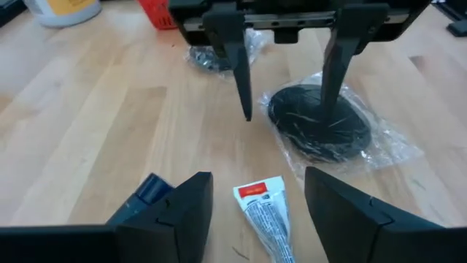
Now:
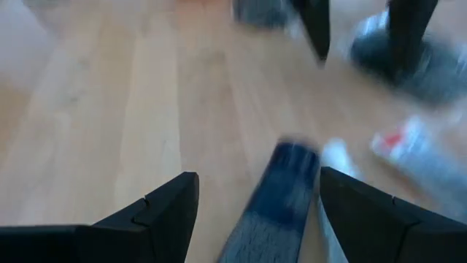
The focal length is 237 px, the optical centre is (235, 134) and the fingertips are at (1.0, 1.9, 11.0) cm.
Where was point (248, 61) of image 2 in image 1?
[181, 100]
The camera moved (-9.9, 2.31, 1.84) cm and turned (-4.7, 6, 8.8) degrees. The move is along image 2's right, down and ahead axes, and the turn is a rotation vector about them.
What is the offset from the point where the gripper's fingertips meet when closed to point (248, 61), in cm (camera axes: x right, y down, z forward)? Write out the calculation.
Same point in image 1: (181, 100)
Lens distortion: small
Corrected for the turn = (181, 100) rotated by (4.7, -6, -8.8) degrees = (147, 90)
Parallax in x = 147 − 248 = -101 px
Pixels from centre = 147 − 235 = -88 px
Depth = (focal length × move right − pixels from centre × move ahead) / parallax = (237 × (-9.9) − (-88) × 1.84) / (-101) = (-2346.3 − (-161.92)) / (-101) = -2184.38 / (-101) = 21.6 cm
Right of the camera = (x − centre x) × depth / focal length = (248 − 235) × 21.6 / 237 = 1.2 cm
Down from the camera = (y − centre y) × depth / focal length = (61 − 134) × 21.6 / 237 = -6.7 cm
From the fingertips = (right, down, depth) − fingertips = (1.2, -6.7, 21.6) − (1.0, 1.9, 11.0) = (0.2, -8.6, 10.6) cm
Between the fingers? no
